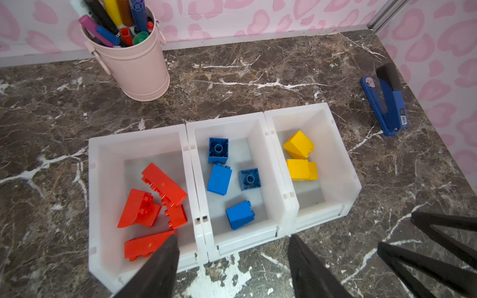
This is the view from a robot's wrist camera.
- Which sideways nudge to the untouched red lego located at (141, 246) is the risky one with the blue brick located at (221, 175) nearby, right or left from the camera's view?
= right
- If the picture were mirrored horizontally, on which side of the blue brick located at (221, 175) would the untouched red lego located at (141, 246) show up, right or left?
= right
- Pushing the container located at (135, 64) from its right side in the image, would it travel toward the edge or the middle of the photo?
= the edge
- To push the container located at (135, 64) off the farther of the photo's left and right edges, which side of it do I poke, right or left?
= left
